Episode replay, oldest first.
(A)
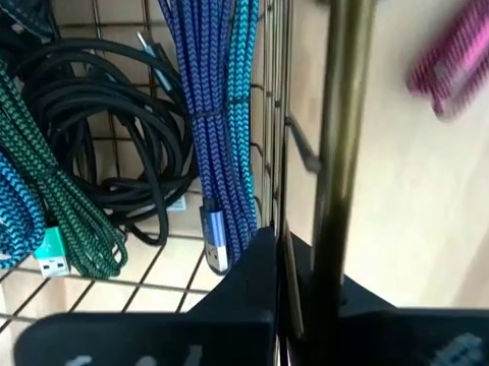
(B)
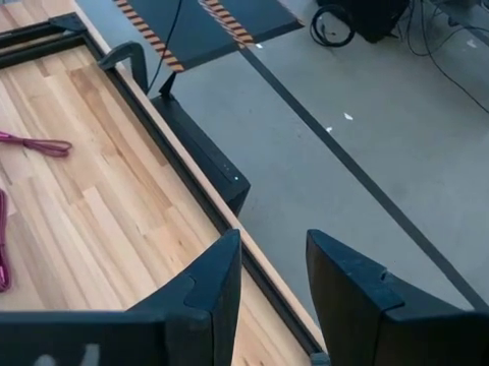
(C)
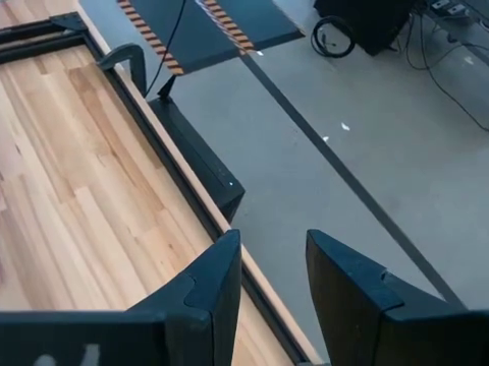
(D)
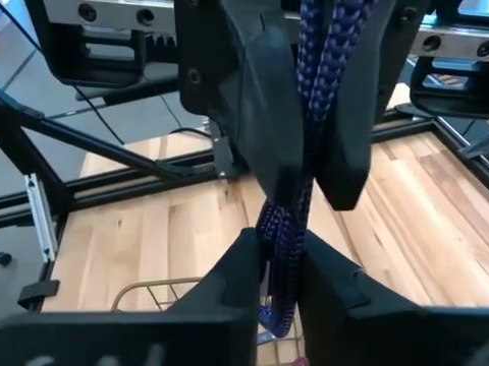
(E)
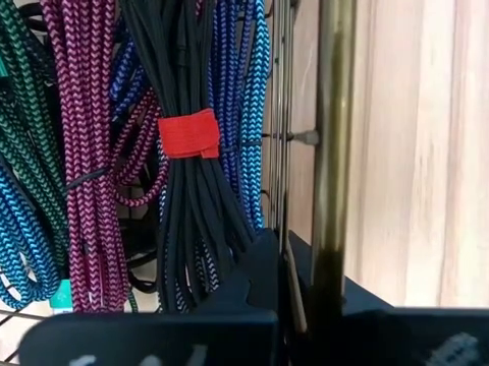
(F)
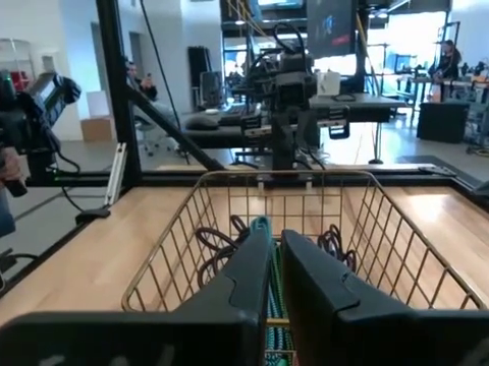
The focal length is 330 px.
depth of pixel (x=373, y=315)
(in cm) approx. 5.6 cm
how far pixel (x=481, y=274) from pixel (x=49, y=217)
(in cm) approx. 297.6 cm
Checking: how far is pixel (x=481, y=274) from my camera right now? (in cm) approx. 42.4 cm
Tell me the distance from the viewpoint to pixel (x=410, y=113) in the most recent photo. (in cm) approx. 580.5 cm
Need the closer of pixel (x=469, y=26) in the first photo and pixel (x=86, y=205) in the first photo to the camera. pixel (x=469, y=26) in the first photo
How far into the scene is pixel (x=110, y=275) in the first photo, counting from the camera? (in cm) approx. 17.7 cm
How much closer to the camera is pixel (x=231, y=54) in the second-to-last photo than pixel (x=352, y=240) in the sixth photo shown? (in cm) 37.3 cm
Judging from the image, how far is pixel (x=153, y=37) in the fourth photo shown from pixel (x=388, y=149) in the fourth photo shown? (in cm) approx. 58.5 cm
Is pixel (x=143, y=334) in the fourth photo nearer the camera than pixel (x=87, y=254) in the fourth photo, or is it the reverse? pixel (x=143, y=334) in the fourth photo
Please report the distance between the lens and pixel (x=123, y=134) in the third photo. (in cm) approx. 64.0 cm
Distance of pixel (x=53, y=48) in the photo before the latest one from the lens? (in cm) approx. 12.2 cm
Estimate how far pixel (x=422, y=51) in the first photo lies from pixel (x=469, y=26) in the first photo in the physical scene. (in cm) approx. 1.7 cm
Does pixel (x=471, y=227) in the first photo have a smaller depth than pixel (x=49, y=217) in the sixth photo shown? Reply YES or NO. YES
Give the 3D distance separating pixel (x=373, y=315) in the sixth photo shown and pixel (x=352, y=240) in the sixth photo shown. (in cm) approx. 47.6 cm
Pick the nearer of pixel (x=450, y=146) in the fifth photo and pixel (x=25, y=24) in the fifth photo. pixel (x=25, y=24) in the fifth photo
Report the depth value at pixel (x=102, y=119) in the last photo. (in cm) approx. 550.3 cm
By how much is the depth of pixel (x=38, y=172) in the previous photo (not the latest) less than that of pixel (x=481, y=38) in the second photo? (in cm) 235.4 cm
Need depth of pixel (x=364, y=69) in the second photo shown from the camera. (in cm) approx. 218.3 cm
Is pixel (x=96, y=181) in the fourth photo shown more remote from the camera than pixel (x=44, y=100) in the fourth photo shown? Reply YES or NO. NO
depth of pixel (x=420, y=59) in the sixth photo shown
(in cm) approx. 516.1 cm
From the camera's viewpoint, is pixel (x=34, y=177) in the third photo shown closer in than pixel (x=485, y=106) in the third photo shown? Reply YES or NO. YES
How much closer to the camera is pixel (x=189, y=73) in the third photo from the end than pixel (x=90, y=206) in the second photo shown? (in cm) 44.2 cm
